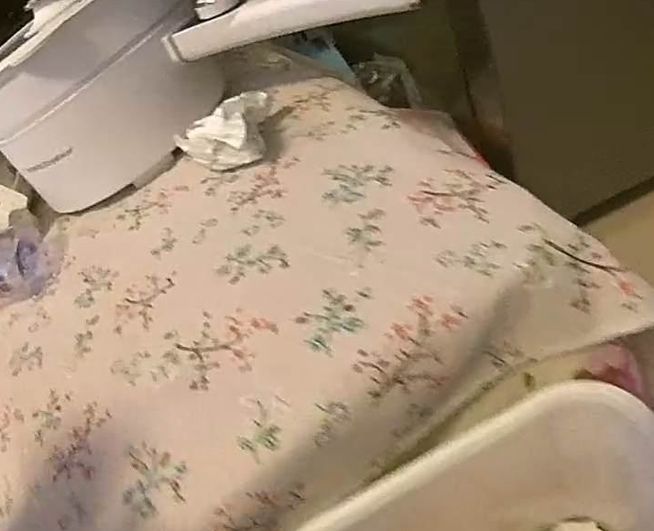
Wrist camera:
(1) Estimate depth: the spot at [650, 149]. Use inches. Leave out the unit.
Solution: 23.0
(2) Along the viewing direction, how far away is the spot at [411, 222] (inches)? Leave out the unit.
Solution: 12.5
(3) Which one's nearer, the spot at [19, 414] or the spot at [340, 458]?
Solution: spot at [340, 458]
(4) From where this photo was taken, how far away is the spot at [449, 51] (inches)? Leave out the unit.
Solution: 20.9
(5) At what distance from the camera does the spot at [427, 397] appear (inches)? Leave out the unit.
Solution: 10.6
